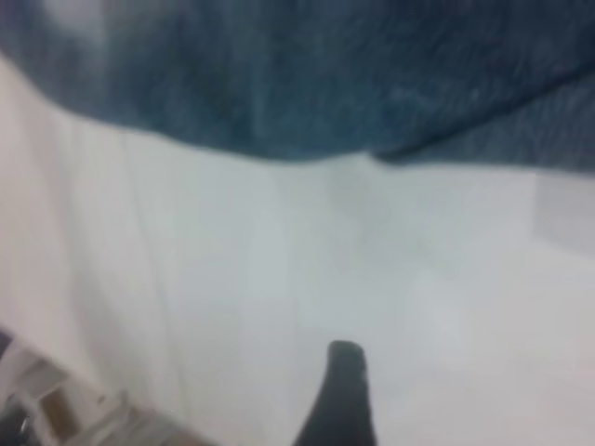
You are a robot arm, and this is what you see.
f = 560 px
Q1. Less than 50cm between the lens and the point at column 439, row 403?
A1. yes

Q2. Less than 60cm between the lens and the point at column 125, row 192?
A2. yes

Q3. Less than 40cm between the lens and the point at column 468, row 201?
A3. yes

